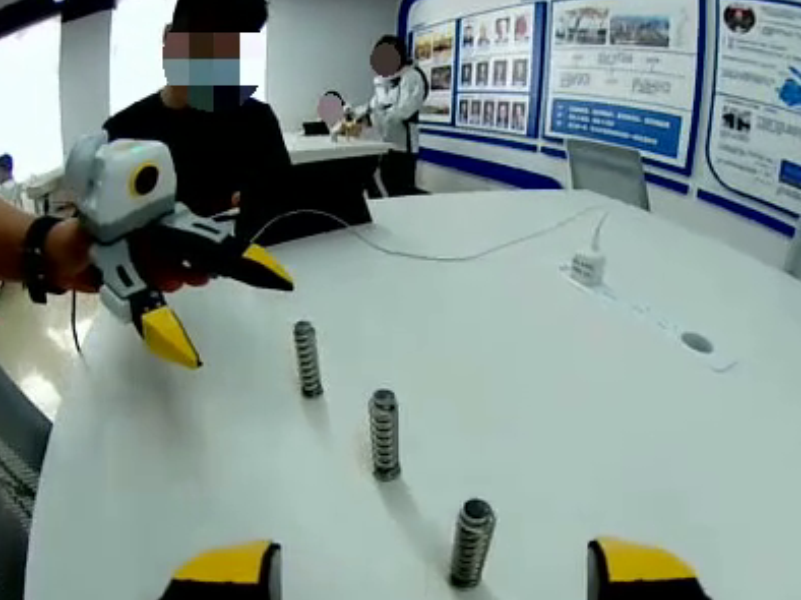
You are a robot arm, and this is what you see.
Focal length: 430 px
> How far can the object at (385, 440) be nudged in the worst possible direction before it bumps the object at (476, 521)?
7.5 centimetres.
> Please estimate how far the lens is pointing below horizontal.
25°.
